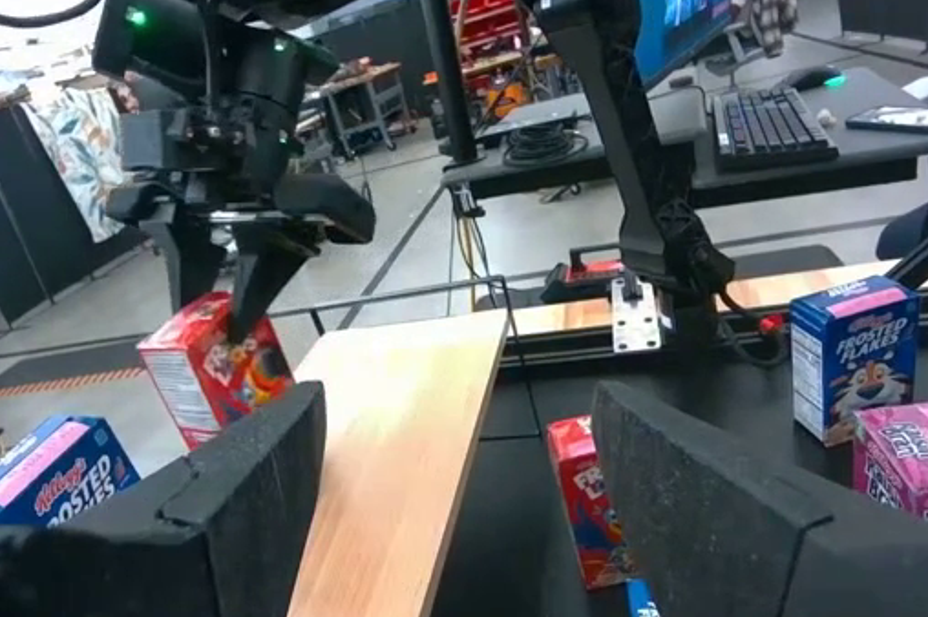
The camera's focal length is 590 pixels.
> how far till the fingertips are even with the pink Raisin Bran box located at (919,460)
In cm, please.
16.3
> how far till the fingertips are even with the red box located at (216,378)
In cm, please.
22.3
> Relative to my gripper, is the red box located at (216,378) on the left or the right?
left
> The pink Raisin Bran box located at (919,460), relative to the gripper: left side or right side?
right
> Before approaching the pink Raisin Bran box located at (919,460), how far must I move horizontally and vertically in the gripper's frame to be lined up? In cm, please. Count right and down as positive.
25.6, 12.6
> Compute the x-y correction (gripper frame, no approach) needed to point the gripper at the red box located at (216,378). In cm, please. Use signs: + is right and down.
-12.6, 11.0
